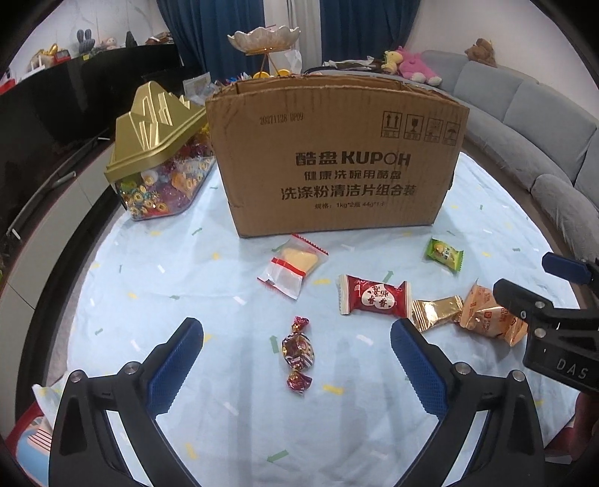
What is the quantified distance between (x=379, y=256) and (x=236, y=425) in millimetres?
197

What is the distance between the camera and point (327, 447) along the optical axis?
11.5 cm

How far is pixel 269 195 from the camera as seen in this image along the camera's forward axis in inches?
8.08

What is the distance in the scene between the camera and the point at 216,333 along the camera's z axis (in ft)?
0.585

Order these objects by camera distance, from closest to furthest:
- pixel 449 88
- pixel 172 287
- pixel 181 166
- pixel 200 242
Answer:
pixel 172 287 < pixel 200 242 < pixel 181 166 < pixel 449 88

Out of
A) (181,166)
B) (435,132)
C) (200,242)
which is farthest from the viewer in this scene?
(181,166)

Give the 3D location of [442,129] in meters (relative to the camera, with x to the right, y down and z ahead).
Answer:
(0.128, -0.110, 0.151)

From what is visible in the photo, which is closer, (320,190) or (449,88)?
(320,190)

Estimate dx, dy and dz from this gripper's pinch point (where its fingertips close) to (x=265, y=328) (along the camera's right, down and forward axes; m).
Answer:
(-0.026, 0.026, 0.050)

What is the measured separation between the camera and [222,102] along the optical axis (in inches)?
5.38

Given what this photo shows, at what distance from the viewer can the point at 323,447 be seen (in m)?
0.115

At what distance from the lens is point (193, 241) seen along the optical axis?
253 mm

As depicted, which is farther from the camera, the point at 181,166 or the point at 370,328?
the point at 181,166

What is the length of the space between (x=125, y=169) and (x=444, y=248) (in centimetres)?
39.1

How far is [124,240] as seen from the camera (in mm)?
266

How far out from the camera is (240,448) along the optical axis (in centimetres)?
11.6

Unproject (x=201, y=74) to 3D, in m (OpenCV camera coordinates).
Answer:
(-1.026, -1.947, 1.765)

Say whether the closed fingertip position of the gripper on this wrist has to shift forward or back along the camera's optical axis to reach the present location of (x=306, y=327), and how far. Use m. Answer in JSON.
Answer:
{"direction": "forward", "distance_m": 0.049}

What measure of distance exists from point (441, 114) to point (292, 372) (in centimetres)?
24.1

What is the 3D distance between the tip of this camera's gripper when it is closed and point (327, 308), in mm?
65

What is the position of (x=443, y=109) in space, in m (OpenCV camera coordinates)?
(0.124, -0.123, 0.137)

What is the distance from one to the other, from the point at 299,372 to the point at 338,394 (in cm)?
3.3

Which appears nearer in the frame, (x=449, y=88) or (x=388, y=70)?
(x=449, y=88)

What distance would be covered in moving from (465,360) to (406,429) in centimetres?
7.8

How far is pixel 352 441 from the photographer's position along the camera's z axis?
4.58 inches

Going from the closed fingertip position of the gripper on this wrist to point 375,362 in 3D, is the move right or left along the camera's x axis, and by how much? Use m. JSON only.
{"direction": "right", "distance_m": 0.060}

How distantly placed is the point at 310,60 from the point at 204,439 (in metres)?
2.835
